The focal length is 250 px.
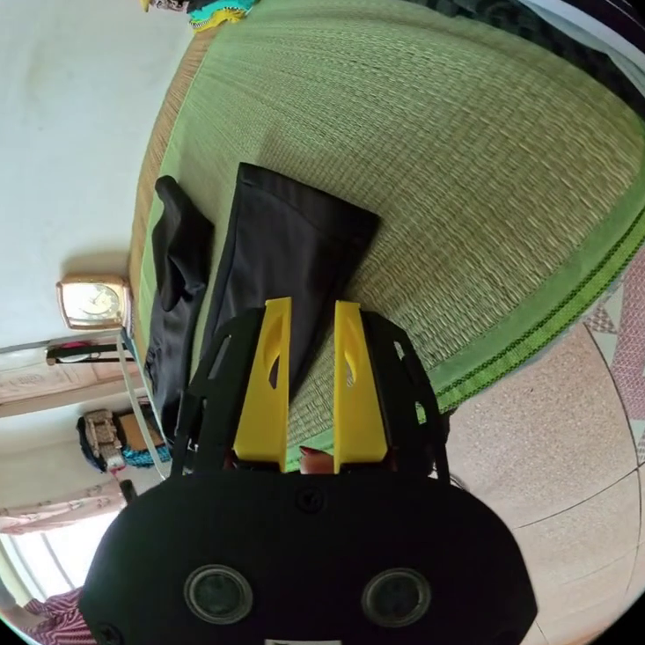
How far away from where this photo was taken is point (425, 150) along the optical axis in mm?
144

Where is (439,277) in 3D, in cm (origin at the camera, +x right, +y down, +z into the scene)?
(7.9, -2.9, 15.5)

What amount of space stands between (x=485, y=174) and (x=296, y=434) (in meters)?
0.302

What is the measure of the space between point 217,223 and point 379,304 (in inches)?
11.25

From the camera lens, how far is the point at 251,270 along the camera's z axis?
0.267 metres

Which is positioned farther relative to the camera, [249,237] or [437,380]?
[249,237]

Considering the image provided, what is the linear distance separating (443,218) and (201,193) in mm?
391

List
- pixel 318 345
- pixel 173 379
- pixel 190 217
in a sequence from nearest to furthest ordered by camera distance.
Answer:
pixel 318 345, pixel 190 217, pixel 173 379

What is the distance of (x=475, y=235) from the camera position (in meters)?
0.136

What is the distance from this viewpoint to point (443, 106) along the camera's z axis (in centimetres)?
12.5

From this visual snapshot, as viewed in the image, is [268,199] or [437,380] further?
[268,199]

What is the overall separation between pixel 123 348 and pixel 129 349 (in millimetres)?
89

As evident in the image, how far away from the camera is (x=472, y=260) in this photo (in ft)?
0.460

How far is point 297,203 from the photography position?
211 mm

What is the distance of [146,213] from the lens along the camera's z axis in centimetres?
63.1

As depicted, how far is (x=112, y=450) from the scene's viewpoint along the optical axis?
1655 mm

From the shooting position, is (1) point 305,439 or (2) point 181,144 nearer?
(1) point 305,439

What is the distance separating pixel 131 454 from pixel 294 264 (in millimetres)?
2882

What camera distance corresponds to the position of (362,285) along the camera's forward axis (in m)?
0.195

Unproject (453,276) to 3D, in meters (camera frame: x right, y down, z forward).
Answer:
(0.087, -0.029, 0.149)

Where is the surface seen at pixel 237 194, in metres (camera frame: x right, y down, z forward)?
(-0.104, -0.157, 0.267)

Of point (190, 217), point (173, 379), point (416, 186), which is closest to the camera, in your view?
point (416, 186)

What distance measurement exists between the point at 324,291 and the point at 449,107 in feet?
0.587
